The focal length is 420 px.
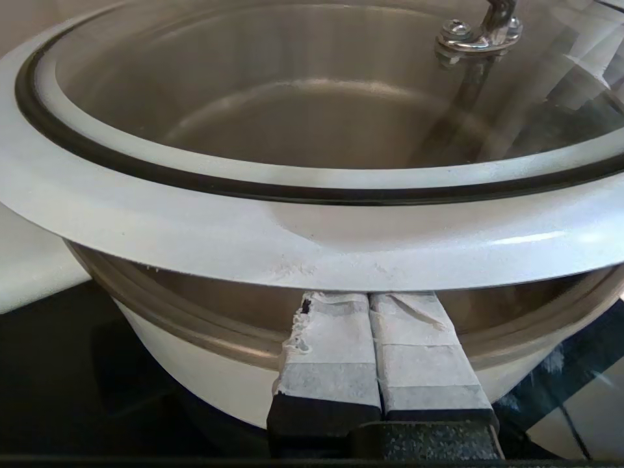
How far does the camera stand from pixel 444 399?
0.072 metres

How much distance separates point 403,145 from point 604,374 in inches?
7.71

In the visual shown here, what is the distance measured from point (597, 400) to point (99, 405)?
0.963ft

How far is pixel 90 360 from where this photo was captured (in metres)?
0.260

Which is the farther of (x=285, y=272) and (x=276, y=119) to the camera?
(x=276, y=119)

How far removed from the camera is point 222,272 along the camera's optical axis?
3.74 inches

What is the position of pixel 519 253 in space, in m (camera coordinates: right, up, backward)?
(0.047, -0.004, -0.094)

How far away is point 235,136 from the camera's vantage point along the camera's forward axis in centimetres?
27.8

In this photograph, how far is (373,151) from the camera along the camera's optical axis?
0.961 ft

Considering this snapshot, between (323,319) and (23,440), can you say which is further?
(23,440)

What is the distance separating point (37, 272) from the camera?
0.198 m

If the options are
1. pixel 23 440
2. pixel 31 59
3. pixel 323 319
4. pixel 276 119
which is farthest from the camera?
pixel 276 119

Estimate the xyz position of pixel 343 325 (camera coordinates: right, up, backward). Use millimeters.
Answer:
(7, -19, -87)

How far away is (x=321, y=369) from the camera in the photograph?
0.078 m

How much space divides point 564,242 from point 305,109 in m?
0.230

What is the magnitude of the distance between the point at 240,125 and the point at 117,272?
0.160 meters

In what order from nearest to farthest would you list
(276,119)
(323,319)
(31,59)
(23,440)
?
(323,319) → (31,59) → (23,440) → (276,119)

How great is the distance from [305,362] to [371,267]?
2.6 cm

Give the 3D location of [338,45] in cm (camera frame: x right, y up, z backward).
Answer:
(1.8, 13.1, -29.5)

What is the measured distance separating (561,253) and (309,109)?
23.1cm

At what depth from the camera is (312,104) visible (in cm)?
29.9

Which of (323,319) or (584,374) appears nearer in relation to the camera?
(323,319)

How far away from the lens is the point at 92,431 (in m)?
0.230
